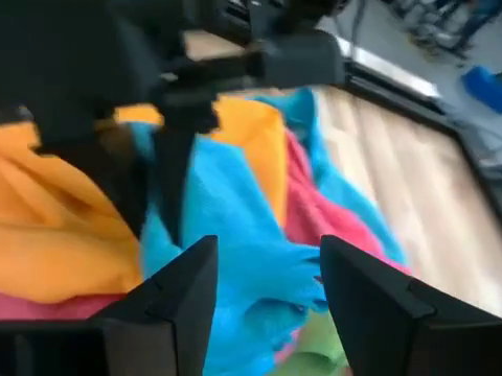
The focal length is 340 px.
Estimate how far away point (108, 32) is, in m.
0.090
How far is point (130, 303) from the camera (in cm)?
6.2
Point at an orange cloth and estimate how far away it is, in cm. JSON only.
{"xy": [20, 233], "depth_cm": 19.2}
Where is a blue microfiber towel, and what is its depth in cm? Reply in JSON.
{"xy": [297, 104], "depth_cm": 37.4}
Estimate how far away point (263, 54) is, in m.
0.134
